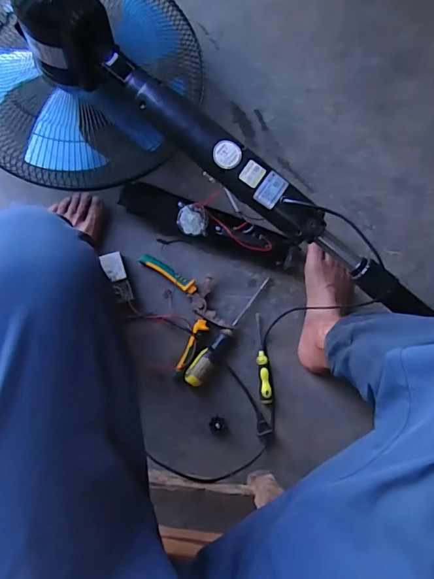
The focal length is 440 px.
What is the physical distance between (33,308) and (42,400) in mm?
61

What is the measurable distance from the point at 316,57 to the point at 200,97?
305 millimetres

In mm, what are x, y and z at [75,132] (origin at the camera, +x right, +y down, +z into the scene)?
(-223, -246, 689)

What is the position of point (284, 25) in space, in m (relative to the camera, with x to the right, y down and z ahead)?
(0.134, -0.521, 0.866)

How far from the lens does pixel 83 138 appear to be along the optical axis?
0.69 meters

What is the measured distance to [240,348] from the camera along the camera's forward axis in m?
0.76

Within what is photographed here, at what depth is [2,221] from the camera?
0.29m

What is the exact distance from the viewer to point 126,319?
28.36 inches

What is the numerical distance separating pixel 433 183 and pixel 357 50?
0.31 meters

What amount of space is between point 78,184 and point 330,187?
0.46m

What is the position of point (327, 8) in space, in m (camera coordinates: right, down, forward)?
(0.222, -0.567, 0.882)

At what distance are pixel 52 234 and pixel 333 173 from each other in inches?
26.62

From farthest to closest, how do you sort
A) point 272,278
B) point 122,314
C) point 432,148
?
1. point 432,148
2. point 272,278
3. point 122,314

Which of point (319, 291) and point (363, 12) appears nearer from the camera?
point (319, 291)

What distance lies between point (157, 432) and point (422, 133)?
77.4 centimetres

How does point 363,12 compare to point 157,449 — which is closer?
point 157,449

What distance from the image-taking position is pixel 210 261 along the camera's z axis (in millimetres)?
756

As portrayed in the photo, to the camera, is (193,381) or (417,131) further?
(417,131)

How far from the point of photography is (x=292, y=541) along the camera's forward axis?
1.244 feet

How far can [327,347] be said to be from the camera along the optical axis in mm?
659

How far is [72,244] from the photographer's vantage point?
0.30m

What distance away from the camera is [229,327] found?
0.74m

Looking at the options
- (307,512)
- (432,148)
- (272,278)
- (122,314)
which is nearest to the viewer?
(307,512)
